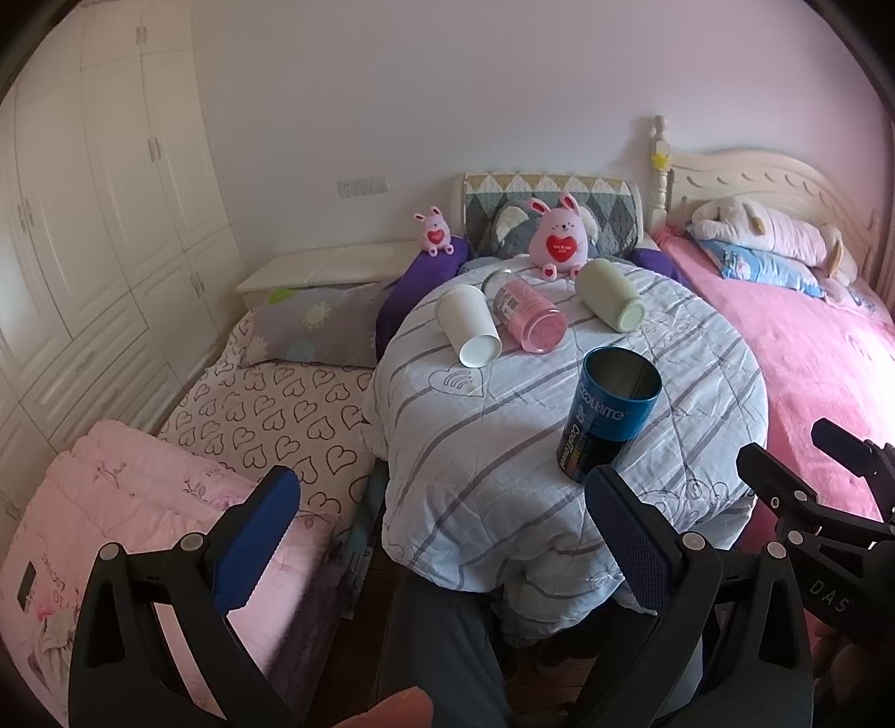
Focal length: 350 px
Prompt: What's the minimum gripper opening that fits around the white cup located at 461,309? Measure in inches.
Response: 2.3

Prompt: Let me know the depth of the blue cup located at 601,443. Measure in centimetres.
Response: 24.5

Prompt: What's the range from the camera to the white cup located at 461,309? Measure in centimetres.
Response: 42.3

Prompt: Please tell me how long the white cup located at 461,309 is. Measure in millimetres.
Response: 109

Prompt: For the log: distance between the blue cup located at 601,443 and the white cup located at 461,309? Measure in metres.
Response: 0.243

